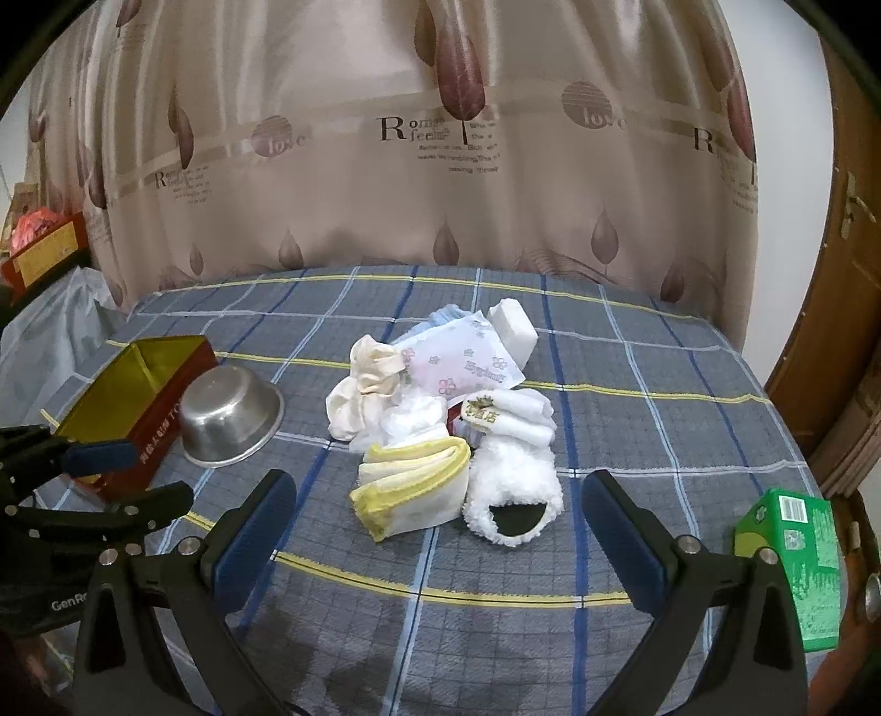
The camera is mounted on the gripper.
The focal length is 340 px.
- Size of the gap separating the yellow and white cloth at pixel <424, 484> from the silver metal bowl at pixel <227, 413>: 0.137m
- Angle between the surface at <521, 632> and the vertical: 90 deg
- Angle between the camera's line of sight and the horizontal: 36 deg
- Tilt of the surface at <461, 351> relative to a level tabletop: 21 deg
